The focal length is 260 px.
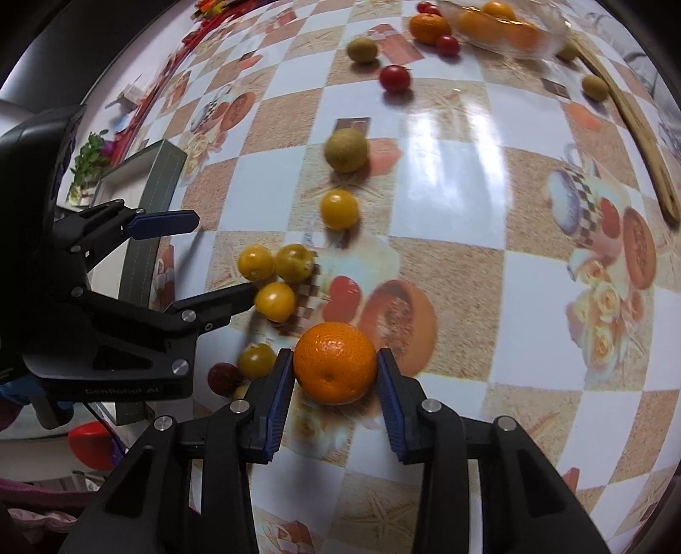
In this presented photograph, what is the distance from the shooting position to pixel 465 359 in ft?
0.375

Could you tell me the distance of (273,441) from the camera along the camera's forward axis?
68 millimetres

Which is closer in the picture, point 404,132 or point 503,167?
point 503,167

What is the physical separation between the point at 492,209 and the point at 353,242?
0.264 ft

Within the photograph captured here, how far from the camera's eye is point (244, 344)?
16.1cm

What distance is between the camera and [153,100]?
319 mm

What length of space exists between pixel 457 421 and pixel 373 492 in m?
0.098

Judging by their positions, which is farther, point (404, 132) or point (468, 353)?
point (404, 132)

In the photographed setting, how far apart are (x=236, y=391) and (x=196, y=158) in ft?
0.728

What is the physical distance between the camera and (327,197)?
132 millimetres

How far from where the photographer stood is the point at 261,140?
0.181 metres

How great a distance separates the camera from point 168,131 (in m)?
0.257

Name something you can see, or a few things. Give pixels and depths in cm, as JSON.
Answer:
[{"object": "orange mandarin", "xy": [335, 362], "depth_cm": 10.3}]

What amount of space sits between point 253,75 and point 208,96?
0.246 ft

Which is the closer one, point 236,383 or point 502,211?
point 502,211

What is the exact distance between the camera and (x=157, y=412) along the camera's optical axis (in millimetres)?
192

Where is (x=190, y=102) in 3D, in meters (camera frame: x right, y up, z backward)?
(-0.202, 0.265, -0.254)

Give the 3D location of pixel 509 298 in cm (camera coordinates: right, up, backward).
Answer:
(8.7, -0.4, -11.0)
